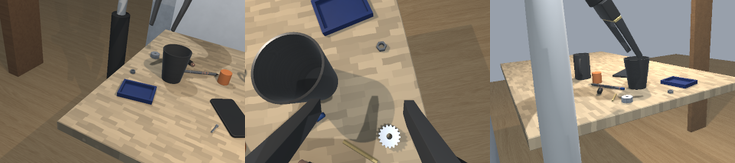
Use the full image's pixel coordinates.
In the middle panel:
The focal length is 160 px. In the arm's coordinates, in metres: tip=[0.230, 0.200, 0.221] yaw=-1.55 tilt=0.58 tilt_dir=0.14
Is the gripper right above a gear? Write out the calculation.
Gear: pixel (389, 140)
Spot straight below the gripper: (373, 110)
Offset right in the picture ~ 0.025 m
Offset up in the picture ~ -0.044 m
Picture right, in the arm's axes = (cos(yaw), sin(yaw)) = (cos(-1.55), sin(-1.55)) = (0.021, -1.000)
Picture up, in the arm's axes = (-sin(yaw), cos(yaw)) = (1.000, 0.021)
Move = offset right * picture right + offset up * picture up = 0.025 * (0.021, -1.000) + (-0.044) * (1.000, 0.021) = (-0.043, -0.026) m
Target = tip + move = (0.230, 0.200) + (-0.043, -0.026) = (0.187, 0.174) m
Length of the move = sqrt((-0.043)**2 + (-0.026)**2) = 0.050 m
Lined up (within 0.02 m)? 0.050 >= 0.02, so no
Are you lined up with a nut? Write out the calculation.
Nut: pixel (381, 43)
Spot straight below the gripper: (373, 110)
Offset right in the picture ~ 0.013 m
Offset up in the picture ~ 0.119 m
Picture right, in the arm's axes = (cos(yaw), sin(yaw)) = (cos(-1.55), sin(-1.55)) = (0.021, -1.000)
Picture up, in the arm's axes = (-sin(yaw), cos(yaw)) = (1.000, 0.021)
Move = offset right * picture right + offset up * picture up = 0.013 * (0.021, -1.000) + 0.119 * (1.000, 0.021) = (0.119, -0.011) m
Target = tip + move = (0.230, 0.200) + (0.119, -0.011) = (0.349, 0.189) m
Length of the move = sqrt(0.119**2 + (-0.011)**2) = 0.120 m
Lined up (within 0.02 m)? 0.120 >= 0.02, so no
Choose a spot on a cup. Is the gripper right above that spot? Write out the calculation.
Cup: pixel (292, 70)
Spot straight below the gripper: (373, 110)
Offset right in the picture ~ -0.126 m
Offset up in the picture ~ 0.060 m
Picture right, in the arm's axes = (cos(yaw), sin(yaw)) = (cos(-1.55), sin(-1.55)) = (0.021, -1.000)
Picture up, in the arm's axes = (-sin(yaw), cos(yaw)) = (1.000, 0.021)
Move = offset right * picture right + offset up * picture up = -0.126 * (0.021, -1.000) + 0.060 * (1.000, 0.021) = (0.057, 0.127) m
Target = tip + move = (0.230, 0.200) + (0.057, 0.127) = (0.287, 0.327) m
Length of the move = sqrt(0.057**2 + 0.127**2) = 0.139 m
Lined up (within 0.02 m)? 0.139 >= 0.02, so no
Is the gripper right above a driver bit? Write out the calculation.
Driver bit: pixel (360, 151)
Spot straight below the gripper: (373, 110)
Offset right in the picture ~ -0.019 m
Offset up in the picture ~ -0.062 m
Picture right, in the arm's axes = (cos(yaw), sin(yaw)) = (cos(-1.55), sin(-1.55)) = (0.021, -1.000)
Picture up, in the arm's axes = (-sin(yaw), cos(yaw)) = (1.000, 0.021)
Move = offset right * picture right + offset up * picture up = -0.019 * (0.021, -1.000) + (-0.062) * (1.000, 0.021) = (-0.062, 0.018) m
Target = tip + move = (0.230, 0.200) + (-0.062, 0.018) = (0.168, 0.218) m
Length of the move = sqrt((-0.062)**2 + 0.018**2) = 0.065 m
Lined up (within 0.02 m)? 0.065 >= 0.02, so no
